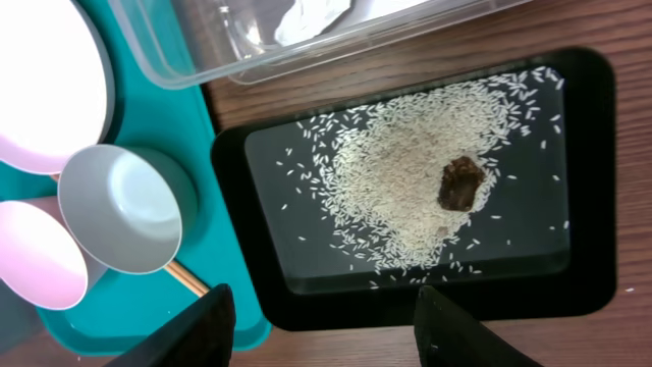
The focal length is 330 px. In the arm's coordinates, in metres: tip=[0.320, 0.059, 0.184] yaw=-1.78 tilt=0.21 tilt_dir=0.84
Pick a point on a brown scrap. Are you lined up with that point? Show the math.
Brown scrap: at (460, 182)
Going straight down, the gripper lands at: (367, 152)
Gap right in the image: about 0.073 m
Gap up in the image: about -0.017 m
Image right, in the arm's axes = (cos(yaw), sin(yaw)) = (cos(-1.78), sin(-1.78)) = (-0.208, -0.978)
Image up, in the arm's axes = (-sin(yaw), cos(yaw)) = (0.978, -0.208)
Move = gap right * image right + gap up * image up = 0.073 * (-0.208, -0.978) + (-0.017) * (0.978, -0.208) = (-0.032, -0.068) m
Target = tip + move = (0.320, 0.059) + (-0.032, -0.068) = (0.288, -0.009) m
Distance to move = sqrt((-0.032)^2 + (-0.068)^2) = 0.075 m
Lined up (within 0.02 m)? 0.075 >= 0.02, so no
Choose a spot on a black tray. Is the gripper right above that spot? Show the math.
Black tray: at (596, 255)
Going straight down, the gripper lands at: (367, 152)
Gap right in the image: about 0.174 m
Gap up in the image: about -0.064 m
Image right, in the arm's axes = (cos(yaw), sin(yaw)) = (cos(-1.78), sin(-1.78)) = (-0.208, -0.978)
Image up, in the arm's axes = (-sin(yaw), cos(yaw)) = (0.978, -0.208)
Move = gap right * image right + gap up * image up = 0.174 * (-0.208, -0.978) + (-0.064) * (0.978, -0.208) = (-0.099, -0.157) m
Target = tip + move = (0.320, 0.059) + (-0.099, -0.157) = (0.221, -0.098) m
Distance to move = sqrt((-0.099)^2 + (-0.157)^2) = 0.186 m
Lined up (within 0.02 m)? 0.186 >= 0.02, so no
